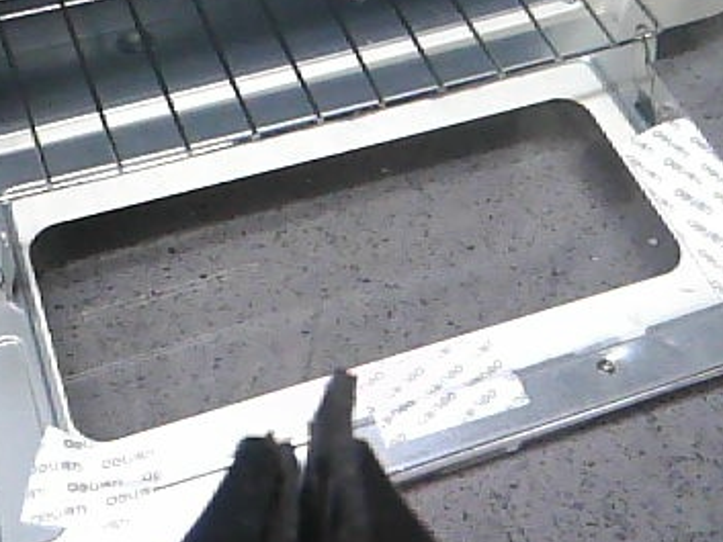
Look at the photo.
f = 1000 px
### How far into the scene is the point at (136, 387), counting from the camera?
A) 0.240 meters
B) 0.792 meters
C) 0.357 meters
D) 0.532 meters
C

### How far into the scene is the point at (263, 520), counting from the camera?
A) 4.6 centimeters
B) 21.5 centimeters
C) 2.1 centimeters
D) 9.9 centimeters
D

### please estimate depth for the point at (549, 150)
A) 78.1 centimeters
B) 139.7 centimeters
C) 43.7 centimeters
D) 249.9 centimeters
C

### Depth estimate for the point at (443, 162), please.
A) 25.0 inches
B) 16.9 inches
B

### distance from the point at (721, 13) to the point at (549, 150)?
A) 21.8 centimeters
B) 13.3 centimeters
B

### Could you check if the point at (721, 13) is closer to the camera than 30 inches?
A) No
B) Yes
B

